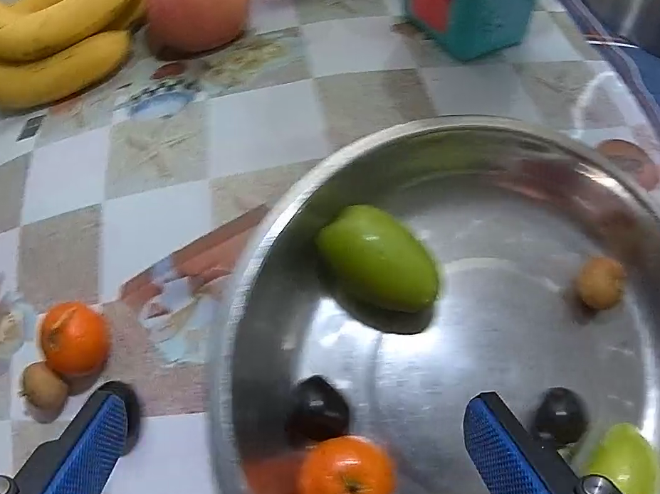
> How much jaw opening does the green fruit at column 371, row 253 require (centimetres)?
Looks like 3.6 cm.
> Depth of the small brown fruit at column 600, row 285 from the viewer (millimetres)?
Somewhere near 164 mm.
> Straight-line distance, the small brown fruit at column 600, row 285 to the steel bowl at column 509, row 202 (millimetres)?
roughly 63 mm
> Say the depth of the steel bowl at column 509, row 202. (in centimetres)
It's 19.9 cm away.
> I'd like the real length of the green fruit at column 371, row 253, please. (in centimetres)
Best guess, 5.2 cm.
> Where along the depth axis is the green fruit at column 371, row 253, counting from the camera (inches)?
Its depth is about 6.8 in.
